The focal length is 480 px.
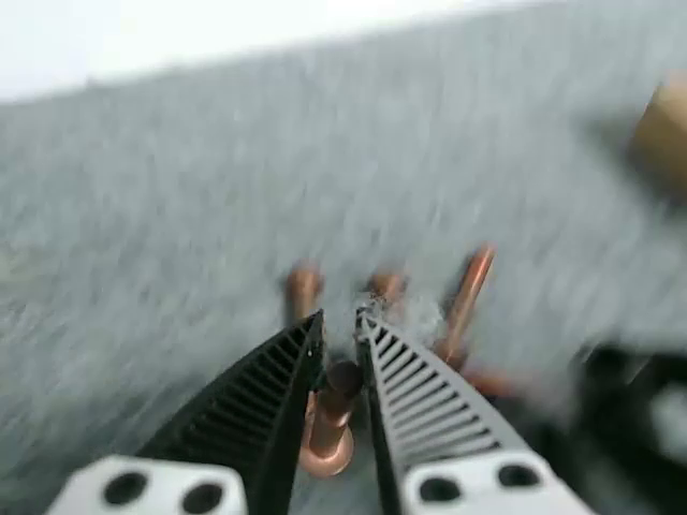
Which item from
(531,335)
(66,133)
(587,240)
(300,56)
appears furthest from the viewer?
(300,56)

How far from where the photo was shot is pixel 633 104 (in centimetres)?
37.8

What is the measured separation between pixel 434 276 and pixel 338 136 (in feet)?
0.45

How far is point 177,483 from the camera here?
2.91 inches

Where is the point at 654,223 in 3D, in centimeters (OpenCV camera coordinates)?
(18.7, -2.2, 29.2)

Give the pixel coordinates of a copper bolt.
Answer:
(327, 412)

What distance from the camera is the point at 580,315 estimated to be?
249 millimetres

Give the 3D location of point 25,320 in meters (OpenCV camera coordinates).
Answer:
(-0.165, 0.032, 0.253)

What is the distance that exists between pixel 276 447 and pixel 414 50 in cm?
41.1

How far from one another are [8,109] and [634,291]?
0.45 metres

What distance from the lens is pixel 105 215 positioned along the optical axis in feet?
0.99

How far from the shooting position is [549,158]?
0.33 m

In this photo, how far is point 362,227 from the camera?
0.29 m

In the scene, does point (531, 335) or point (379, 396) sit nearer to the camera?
point (379, 396)

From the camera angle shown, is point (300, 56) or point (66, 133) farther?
point (300, 56)

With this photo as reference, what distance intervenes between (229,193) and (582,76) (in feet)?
1.01

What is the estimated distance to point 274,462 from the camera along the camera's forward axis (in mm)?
89

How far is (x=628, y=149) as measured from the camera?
338 millimetres
